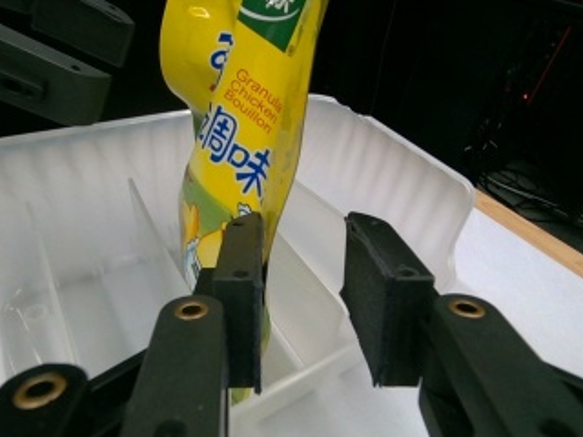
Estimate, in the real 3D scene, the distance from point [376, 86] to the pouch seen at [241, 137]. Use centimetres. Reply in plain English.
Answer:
About 129.9 centimetres apart.
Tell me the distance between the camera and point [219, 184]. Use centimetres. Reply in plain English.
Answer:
The camera is 14.3 centimetres from point [219, 184].
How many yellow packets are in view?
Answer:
Just one.
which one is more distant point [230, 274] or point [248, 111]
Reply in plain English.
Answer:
Farther: point [248, 111]
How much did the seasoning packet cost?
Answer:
The photo can't tell its price.
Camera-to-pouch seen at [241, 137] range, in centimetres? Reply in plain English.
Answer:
The camera is 13.6 centimetres from the pouch seen at [241, 137].
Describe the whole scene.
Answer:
Black gripper jaws reach toward a white plastic tray with compartments, and a yellow packet with Chinese and English writing stands upright by the left jaw. The tray rests on a white surface with a wood-coloured edge at the right. The background is dark, with some cables and a small red light on the right.
